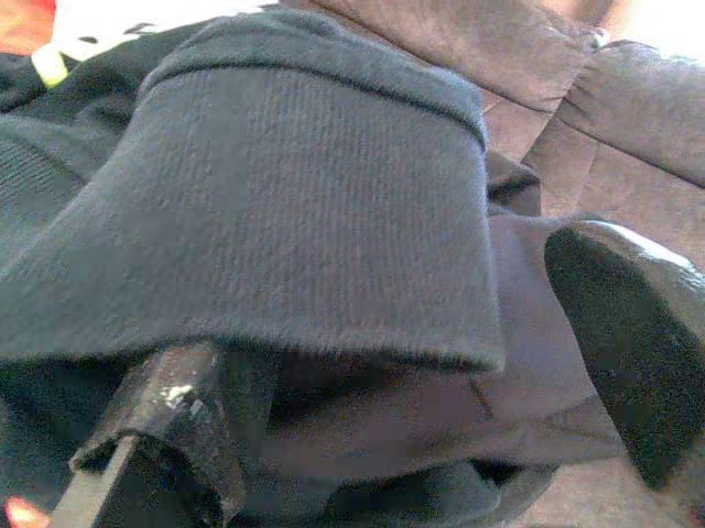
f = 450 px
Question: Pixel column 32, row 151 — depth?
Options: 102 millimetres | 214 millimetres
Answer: 102 millimetres

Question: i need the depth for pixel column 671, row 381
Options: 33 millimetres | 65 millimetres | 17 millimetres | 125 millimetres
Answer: 65 millimetres

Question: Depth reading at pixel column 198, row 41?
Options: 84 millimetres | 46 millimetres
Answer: 84 millimetres

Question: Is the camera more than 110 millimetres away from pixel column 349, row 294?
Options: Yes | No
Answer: No

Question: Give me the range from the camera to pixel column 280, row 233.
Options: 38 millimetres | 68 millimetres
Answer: 68 millimetres

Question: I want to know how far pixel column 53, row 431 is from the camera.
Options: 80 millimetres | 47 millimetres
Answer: 80 millimetres

